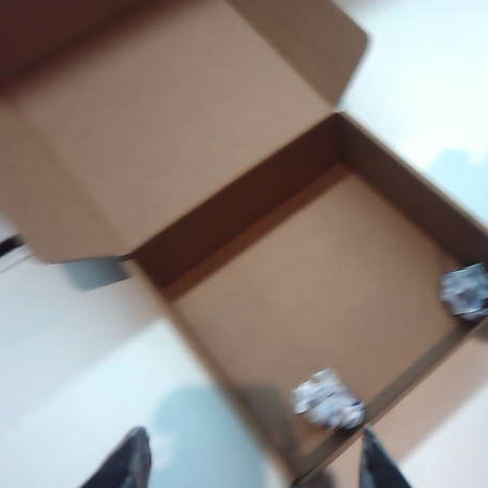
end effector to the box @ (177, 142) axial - 0.29 meters.
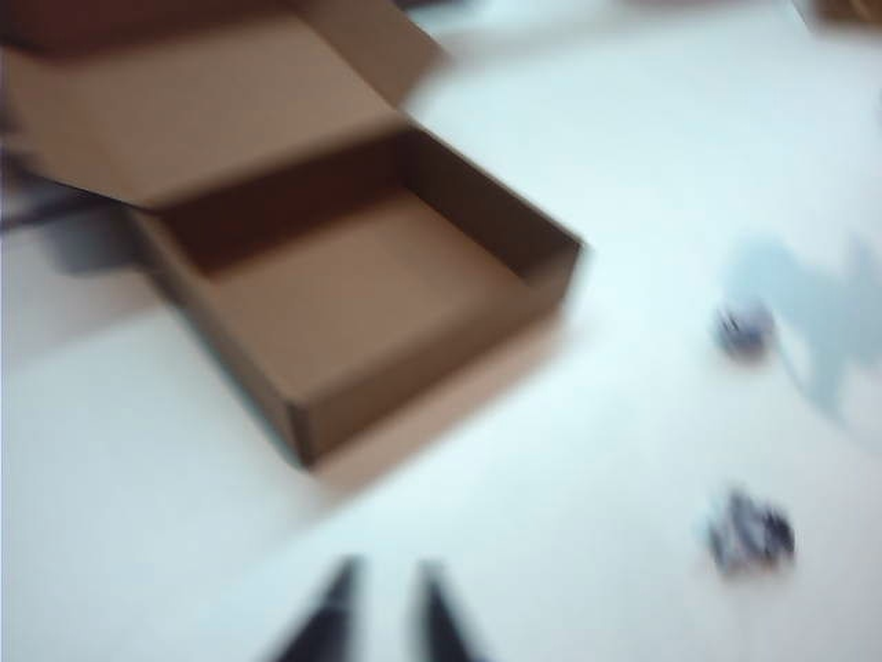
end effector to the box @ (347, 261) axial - 0.35 meters.
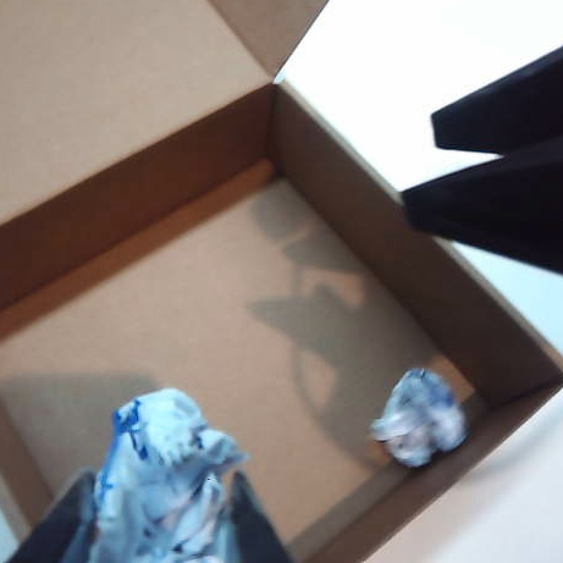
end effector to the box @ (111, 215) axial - 0.20 meters.
